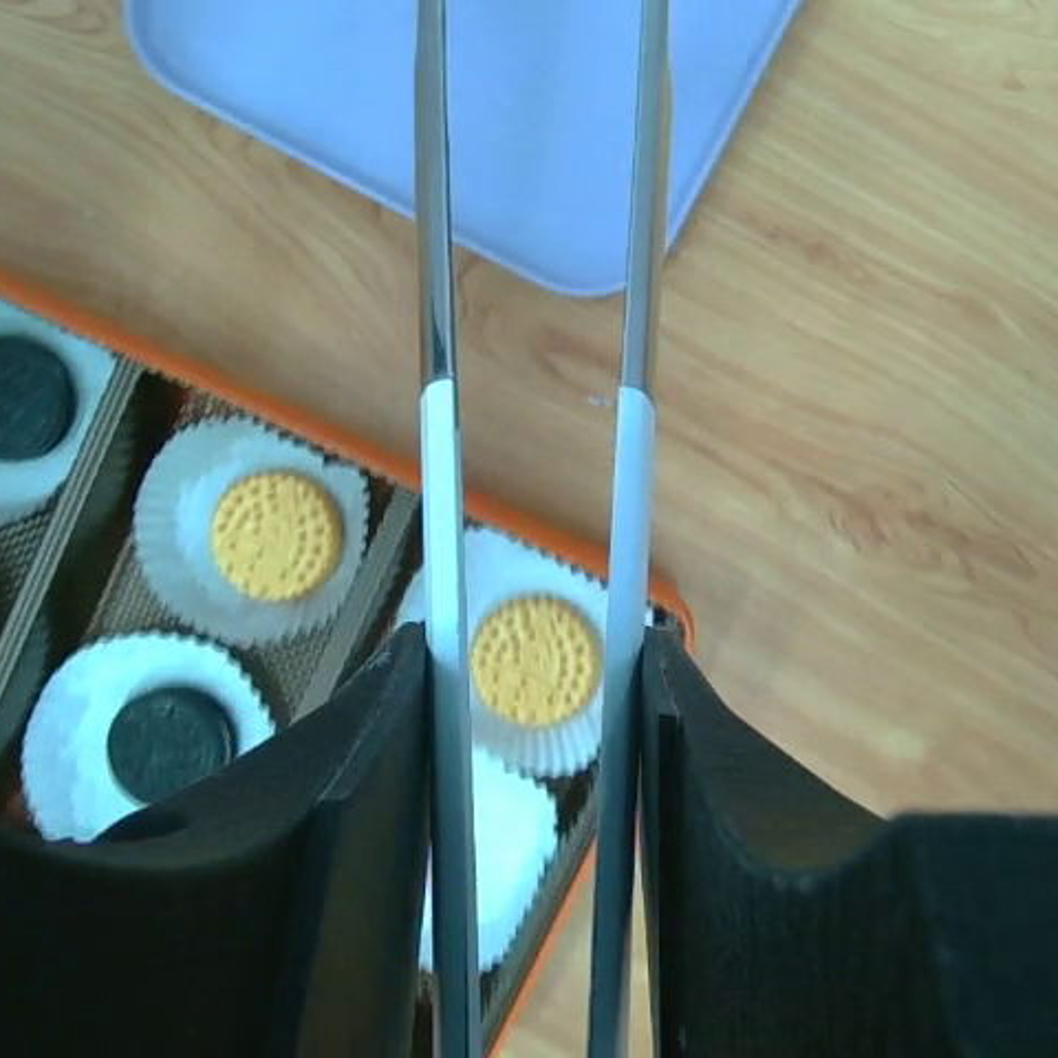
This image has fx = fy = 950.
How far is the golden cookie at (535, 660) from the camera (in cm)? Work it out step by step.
Actual span ≈ 4.9 cm
Edge pixels: (535, 596), (535, 726)
Apparent span = 726 − 596 = 130 px
Depth = focal length × actual span ÷ apparent span = 950 × 4.9 ÷ 130 = 35.8 cm
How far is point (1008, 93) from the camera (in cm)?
35.4
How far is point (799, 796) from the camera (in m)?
0.081
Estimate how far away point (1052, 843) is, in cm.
3.3
